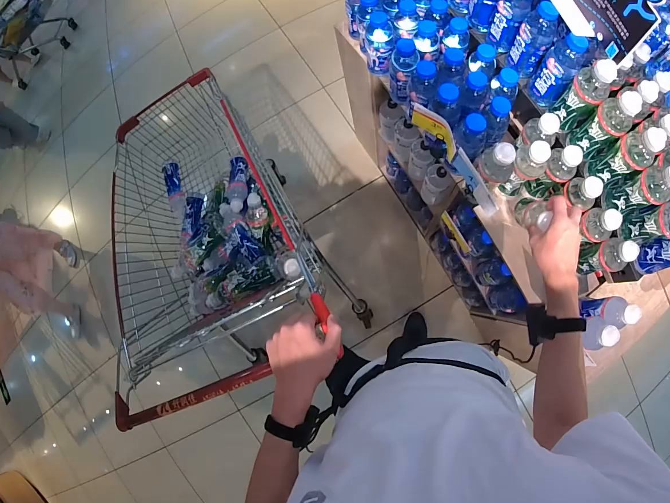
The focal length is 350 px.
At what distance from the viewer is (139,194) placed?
98.6 cm

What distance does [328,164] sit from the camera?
159.0 centimetres

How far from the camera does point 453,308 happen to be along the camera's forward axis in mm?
1431

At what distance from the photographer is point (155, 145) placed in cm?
107.7

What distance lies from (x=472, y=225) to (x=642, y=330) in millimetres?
568

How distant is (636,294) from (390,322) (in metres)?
0.996

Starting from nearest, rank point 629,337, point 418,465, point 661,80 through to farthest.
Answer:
point 418,465 < point 661,80 < point 629,337

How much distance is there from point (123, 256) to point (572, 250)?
3.361ft

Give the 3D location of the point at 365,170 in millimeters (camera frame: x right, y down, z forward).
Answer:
(136, -368, 1557)

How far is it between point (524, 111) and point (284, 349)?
2.272ft

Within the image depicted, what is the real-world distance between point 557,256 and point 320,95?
1455 mm

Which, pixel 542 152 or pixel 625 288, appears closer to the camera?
pixel 542 152

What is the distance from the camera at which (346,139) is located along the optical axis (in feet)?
5.220

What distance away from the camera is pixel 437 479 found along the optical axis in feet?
0.819

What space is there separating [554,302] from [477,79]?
440 mm

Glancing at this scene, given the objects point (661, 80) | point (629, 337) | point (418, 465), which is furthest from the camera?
point (629, 337)

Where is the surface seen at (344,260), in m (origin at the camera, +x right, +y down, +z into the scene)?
(0.043, 0.038, 1.528)

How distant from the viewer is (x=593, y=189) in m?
0.505

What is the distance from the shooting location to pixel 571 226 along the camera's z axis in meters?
0.465

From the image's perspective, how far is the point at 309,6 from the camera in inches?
76.75

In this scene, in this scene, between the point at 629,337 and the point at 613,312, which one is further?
the point at 629,337

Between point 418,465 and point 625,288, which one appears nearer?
point 418,465

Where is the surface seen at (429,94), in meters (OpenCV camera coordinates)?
(0.187, -0.325, 0.653)
